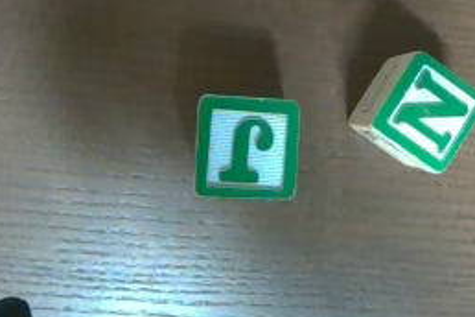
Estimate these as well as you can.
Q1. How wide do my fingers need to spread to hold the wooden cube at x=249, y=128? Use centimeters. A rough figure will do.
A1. 3 cm.

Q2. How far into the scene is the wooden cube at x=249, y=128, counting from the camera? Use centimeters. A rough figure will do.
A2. 18 cm.

